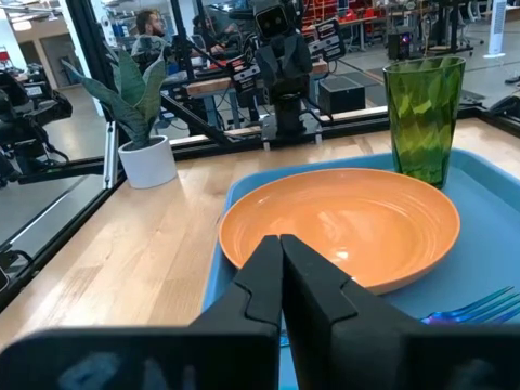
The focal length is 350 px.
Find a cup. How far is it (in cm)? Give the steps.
Location: (421, 80)
Edge pixels: (389, 112), (453, 123)
Size in the image = √((453 - 389)² + (123 - 112)²) = 65 px
True size ≈ 7.7 cm
Distance from the camera = focal length × true size / size in the image = 350 × 7.7 / 65 = 41.5 cm
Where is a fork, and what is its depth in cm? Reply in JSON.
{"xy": [470, 315], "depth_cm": 26.8}
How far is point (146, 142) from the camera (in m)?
0.676
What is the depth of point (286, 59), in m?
0.536
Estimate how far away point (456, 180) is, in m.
0.485
